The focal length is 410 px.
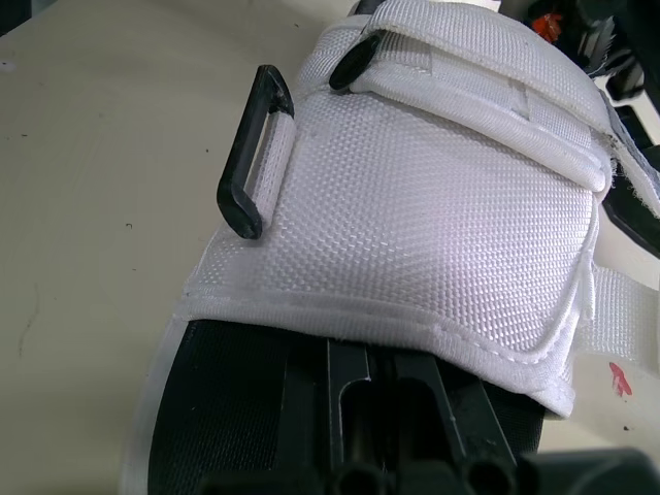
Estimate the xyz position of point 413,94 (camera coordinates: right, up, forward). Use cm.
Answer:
(1.6, 3.1, 8.1)

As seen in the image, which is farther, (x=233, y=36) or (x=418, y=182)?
(x=233, y=36)

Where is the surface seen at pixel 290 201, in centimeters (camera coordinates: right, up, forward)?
(-0.8, 0.8, 7.5)

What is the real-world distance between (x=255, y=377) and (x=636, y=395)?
0.127 meters

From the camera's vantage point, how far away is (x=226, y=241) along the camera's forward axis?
0.248 feet

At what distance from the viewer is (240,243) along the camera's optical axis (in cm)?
7.4

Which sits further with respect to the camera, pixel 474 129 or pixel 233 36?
pixel 233 36

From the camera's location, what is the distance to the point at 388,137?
0.260 feet

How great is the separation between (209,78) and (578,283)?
0.402 ft

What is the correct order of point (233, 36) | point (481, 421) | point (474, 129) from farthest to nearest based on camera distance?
point (233, 36), point (474, 129), point (481, 421)

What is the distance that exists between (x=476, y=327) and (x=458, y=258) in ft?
0.040

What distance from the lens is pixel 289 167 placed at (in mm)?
78

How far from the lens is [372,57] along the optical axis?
0.084 meters

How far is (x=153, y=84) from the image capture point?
4.81 inches

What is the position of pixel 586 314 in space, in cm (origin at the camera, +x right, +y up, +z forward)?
(5.7, -1.5, 8.9)

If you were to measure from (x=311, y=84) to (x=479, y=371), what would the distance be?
0.220 ft

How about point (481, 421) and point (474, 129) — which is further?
point (474, 129)

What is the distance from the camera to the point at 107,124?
0.357 ft

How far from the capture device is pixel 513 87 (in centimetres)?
8.7

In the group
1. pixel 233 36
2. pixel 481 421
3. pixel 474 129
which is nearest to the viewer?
pixel 481 421

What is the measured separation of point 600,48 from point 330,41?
3.65 inches

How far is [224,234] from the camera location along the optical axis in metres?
0.077

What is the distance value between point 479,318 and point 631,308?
2.50 inches
